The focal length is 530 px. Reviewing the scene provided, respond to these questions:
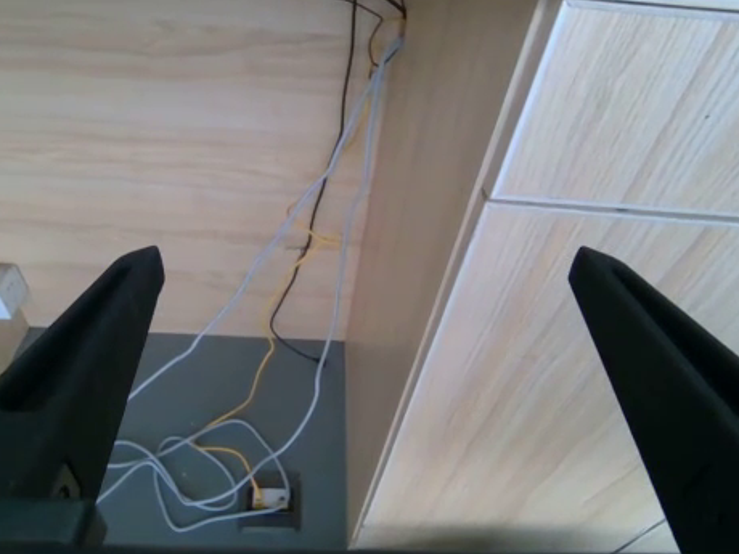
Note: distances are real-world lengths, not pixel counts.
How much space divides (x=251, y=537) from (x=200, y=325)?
0.471m

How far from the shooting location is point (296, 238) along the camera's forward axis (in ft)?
3.451

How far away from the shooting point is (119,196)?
0.968m

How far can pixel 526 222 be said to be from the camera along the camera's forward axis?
1.217ft

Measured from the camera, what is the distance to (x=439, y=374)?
0.505 m

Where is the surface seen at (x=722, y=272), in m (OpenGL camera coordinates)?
(0.257, 0.003, -0.412)

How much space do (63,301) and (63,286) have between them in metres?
0.047

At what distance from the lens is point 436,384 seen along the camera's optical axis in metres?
0.517

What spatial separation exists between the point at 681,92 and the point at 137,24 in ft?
2.394

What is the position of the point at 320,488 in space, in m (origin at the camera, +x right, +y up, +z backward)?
(-0.097, -0.422, -1.056)

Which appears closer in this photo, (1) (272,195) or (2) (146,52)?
(2) (146,52)

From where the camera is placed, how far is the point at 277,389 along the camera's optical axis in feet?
3.834

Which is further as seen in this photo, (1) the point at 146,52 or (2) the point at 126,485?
(2) the point at 126,485

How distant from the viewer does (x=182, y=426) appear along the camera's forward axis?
1098 mm

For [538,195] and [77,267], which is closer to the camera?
[538,195]

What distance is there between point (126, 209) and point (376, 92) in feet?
1.705

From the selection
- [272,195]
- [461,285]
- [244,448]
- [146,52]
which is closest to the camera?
[461,285]

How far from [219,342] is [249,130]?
1.773 feet

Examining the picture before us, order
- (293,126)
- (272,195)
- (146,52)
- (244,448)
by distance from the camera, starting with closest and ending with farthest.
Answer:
1. (146,52)
2. (293,126)
3. (272,195)
4. (244,448)

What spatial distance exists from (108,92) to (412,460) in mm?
714

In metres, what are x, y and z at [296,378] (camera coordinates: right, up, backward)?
(-0.162, -0.228, -1.190)

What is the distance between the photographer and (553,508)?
0.742 metres

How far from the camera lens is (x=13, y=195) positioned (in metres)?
0.954
